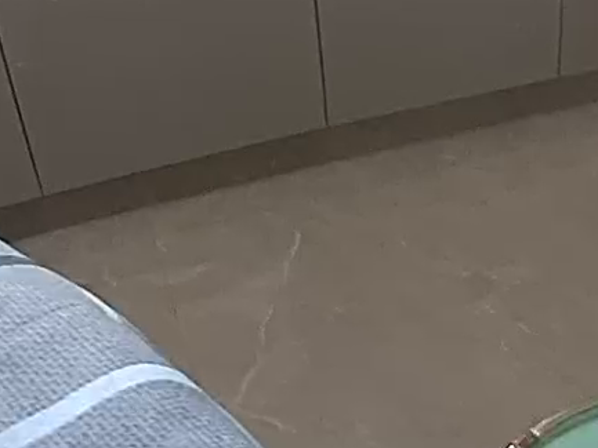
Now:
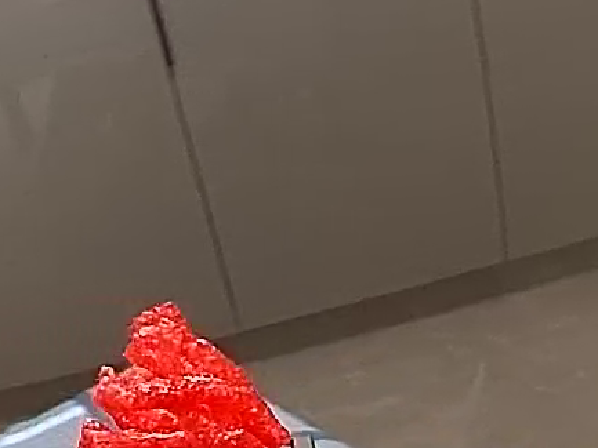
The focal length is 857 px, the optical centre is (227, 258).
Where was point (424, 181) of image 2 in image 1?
[239, 38]
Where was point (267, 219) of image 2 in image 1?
[69, 76]
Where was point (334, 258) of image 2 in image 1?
[142, 118]
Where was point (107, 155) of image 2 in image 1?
out of view
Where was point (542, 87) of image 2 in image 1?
out of view
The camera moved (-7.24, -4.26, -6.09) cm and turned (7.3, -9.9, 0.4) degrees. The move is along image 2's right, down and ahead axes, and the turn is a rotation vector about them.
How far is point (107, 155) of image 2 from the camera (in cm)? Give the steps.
Match in image 1: out of view, so can't triangulate
Estimated depth ~ 114.1 cm
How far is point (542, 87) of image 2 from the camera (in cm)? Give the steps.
Match in image 1: out of view, so can't triangulate
Estimated depth ~ 115.3 cm
